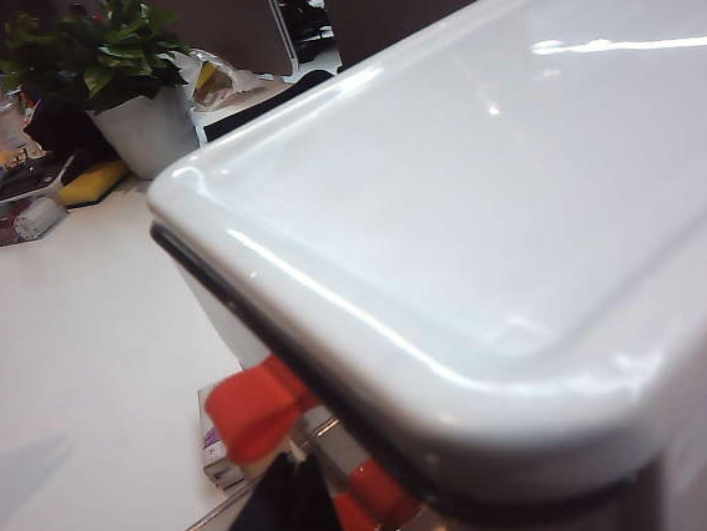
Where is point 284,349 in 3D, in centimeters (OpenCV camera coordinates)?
(-1.1, 1.4, 9.1)

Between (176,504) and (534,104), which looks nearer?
(534,104)

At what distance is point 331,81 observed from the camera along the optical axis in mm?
161

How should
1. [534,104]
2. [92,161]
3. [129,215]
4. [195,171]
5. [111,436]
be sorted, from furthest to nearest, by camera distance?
[92,161], [129,215], [111,436], [195,171], [534,104]

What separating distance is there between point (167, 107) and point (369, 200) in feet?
2.82

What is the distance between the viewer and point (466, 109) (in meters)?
0.12

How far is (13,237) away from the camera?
34.88 inches

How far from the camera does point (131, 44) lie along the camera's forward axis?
0.80 metres

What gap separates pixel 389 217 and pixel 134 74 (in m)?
0.80

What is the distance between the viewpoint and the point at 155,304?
60.4 centimetres

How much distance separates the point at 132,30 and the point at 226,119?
241mm

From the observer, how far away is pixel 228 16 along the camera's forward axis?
4.046 feet

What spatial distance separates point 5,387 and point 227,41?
98.6 centimetres

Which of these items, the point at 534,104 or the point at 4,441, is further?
the point at 4,441

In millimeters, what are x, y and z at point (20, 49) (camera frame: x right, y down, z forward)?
(-481, -313, 817)

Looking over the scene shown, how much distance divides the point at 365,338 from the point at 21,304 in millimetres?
753

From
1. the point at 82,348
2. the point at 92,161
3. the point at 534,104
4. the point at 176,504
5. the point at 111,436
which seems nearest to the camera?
the point at 534,104

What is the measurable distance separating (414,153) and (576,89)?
0.116 feet

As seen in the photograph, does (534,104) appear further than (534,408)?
Yes

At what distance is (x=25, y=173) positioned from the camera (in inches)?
40.34

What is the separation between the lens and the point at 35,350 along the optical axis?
1.972 ft

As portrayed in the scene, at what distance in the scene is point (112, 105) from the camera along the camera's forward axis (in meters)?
0.82

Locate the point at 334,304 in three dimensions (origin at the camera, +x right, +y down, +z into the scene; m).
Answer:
(-0.003, 0.006, 0.081)
